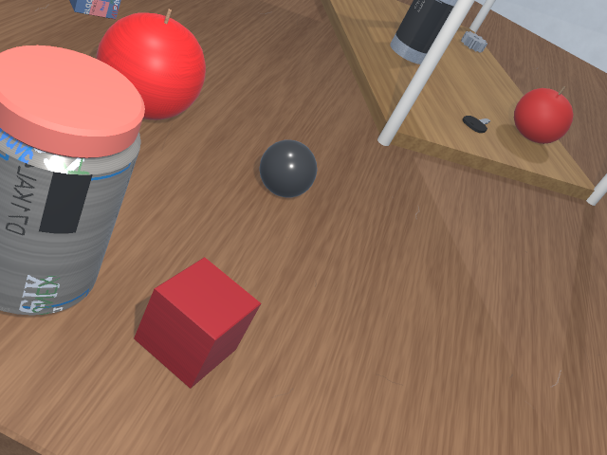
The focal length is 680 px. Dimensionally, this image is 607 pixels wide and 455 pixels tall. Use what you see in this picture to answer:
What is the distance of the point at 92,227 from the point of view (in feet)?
1.03

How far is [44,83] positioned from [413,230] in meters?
0.34

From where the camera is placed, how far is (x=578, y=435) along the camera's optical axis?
1.464 ft

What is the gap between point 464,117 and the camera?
2.433 feet

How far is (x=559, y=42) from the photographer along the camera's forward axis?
2559 millimetres

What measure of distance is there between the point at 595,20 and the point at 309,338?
2.45 m

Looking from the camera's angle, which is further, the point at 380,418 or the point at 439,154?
the point at 439,154

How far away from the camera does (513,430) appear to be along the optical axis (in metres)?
0.42

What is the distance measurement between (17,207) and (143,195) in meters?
0.16

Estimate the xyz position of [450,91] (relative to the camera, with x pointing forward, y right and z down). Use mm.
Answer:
(793, 171, -159)

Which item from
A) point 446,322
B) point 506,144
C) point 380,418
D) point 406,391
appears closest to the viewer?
point 380,418

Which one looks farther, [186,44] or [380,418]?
[186,44]

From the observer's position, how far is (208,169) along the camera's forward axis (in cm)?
50.0

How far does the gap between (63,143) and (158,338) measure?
11.7 centimetres

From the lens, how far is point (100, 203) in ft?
1.00

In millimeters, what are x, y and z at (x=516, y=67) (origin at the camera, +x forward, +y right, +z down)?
(1038, 326, -244)

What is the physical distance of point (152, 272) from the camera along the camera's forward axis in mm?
398

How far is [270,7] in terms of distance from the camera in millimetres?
801

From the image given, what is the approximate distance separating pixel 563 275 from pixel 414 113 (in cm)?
22.1

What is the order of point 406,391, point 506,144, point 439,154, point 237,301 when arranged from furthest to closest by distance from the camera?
point 506,144 → point 439,154 → point 406,391 → point 237,301

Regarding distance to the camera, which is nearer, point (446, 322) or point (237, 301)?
point (237, 301)

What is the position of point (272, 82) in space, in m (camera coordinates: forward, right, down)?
(0.651, -0.030, -0.139)

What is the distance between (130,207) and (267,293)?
0.10m
